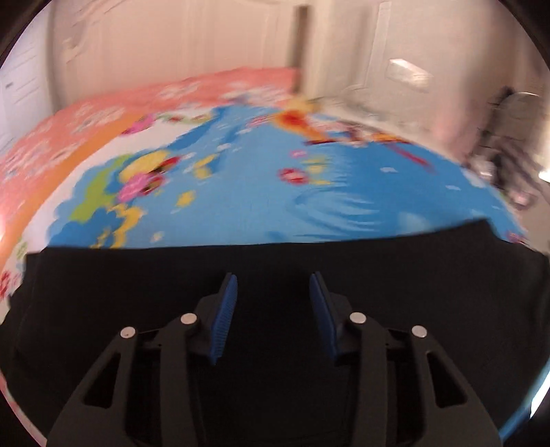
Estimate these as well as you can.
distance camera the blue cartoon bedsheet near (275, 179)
23.9 centimeters
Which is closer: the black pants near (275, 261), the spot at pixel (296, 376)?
The spot at pixel (296, 376)
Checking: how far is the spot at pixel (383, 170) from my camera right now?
28.2 centimeters
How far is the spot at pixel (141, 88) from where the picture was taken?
58.9 centimeters
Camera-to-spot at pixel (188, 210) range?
20.3 centimeters
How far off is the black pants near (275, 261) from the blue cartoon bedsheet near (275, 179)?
12.2 centimeters
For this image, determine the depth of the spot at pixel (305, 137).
32.4 centimeters
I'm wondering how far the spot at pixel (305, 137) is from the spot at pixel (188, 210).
22.6 centimeters
